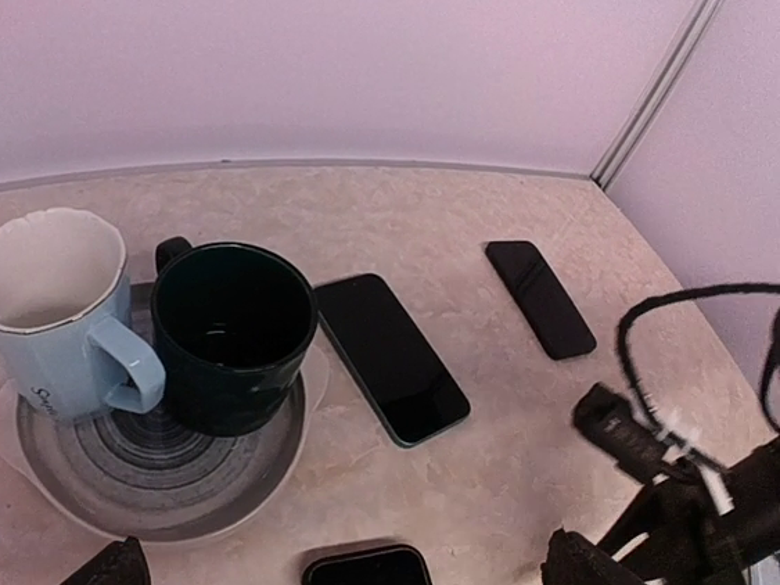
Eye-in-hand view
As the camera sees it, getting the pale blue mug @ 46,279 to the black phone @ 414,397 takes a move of 0.22 metres to the right, 0.08 metres down and 0.11 metres forward.
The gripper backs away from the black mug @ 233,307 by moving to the right.
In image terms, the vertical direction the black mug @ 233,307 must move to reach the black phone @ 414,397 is down.
